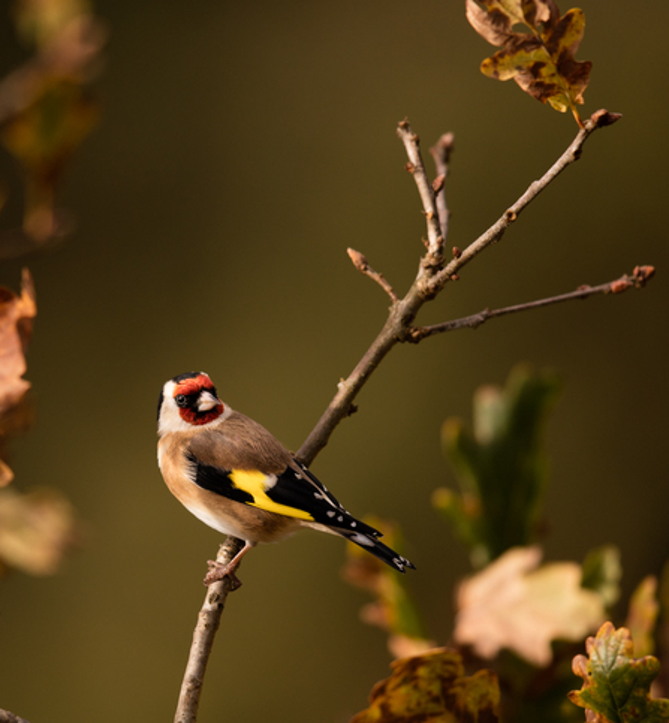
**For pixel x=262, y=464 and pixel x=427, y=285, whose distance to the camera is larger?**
pixel x=262, y=464

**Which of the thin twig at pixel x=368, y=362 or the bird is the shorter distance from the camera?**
the thin twig

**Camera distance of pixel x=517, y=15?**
about 34.4 centimeters

